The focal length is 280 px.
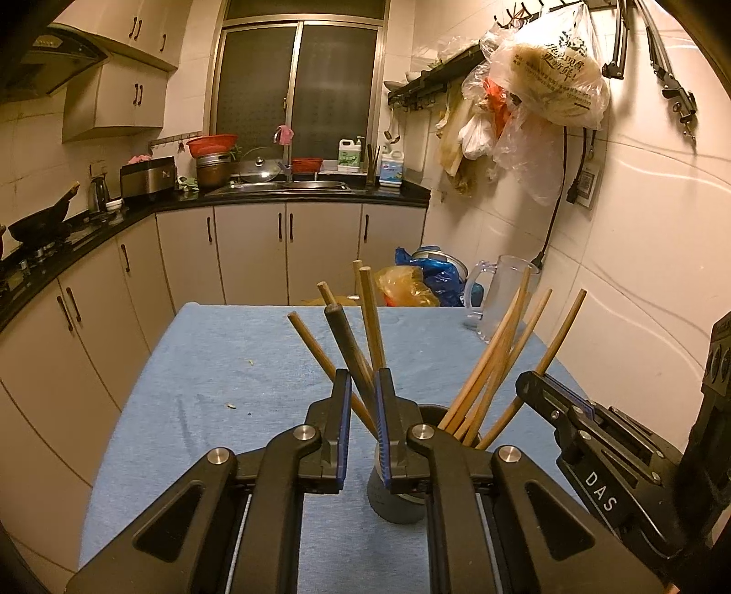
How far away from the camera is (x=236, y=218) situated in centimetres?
122.1

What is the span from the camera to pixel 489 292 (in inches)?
18.02

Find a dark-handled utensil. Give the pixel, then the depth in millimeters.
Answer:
(347, 347), 112 millimeters

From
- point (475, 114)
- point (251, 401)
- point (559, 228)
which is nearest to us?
point (251, 401)

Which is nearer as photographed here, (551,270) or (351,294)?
(551,270)

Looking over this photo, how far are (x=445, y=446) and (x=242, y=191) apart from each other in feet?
5.063

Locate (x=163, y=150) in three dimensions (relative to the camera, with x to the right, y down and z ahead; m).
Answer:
(-1.348, -1.042, 1.320)

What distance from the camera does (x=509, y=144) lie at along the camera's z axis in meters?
0.509

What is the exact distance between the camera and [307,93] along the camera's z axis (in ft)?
4.762

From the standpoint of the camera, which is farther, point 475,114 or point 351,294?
point 351,294

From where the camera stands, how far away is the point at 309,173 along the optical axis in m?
1.639

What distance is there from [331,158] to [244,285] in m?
1.031

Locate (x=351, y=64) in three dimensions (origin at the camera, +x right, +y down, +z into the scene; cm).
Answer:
(-8.5, -162.0, 138.2)

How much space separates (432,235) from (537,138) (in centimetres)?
85.1

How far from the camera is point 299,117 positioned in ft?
5.032

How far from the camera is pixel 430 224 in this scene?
1.337 meters

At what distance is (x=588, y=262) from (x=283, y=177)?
1.663 m

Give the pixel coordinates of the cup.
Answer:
(398, 498)

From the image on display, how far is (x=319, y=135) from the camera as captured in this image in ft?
5.337
